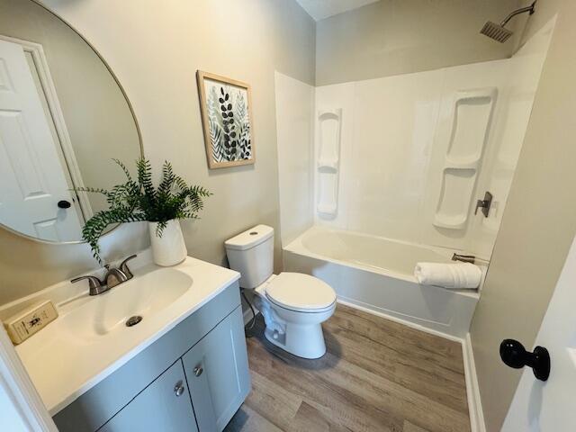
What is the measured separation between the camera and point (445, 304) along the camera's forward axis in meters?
1.63

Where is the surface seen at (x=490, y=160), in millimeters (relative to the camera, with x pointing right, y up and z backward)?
(1508, 411, -1729)

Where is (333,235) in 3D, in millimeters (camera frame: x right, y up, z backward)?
(500, -213, -2561)

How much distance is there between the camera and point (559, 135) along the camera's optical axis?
0.79 meters

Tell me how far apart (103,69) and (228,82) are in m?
0.63

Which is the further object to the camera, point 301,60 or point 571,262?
point 301,60

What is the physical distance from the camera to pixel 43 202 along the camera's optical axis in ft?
2.70

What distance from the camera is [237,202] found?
1.59 metres

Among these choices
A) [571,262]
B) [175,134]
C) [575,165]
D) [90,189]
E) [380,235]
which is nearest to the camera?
[571,262]

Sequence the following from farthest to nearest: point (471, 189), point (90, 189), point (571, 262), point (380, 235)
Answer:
point (380, 235) → point (471, 189) → point (90, 189) → point (571, 262)

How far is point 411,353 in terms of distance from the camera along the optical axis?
156 cm

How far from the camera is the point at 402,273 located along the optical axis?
2236mm

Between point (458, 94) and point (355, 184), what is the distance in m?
1.05

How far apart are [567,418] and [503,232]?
112 cm

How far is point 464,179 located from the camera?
1894mm

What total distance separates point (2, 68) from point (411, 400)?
2.20 m

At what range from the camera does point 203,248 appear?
1.41m

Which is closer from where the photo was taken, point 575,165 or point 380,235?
point 575,165

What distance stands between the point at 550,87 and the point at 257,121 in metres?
1.46

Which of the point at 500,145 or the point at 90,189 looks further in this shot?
the point at 500,145

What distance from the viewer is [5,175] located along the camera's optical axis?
2.41 feet

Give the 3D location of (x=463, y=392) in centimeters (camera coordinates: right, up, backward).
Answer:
(99, -100, -131)

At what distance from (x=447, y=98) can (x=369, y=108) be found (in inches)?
23.4
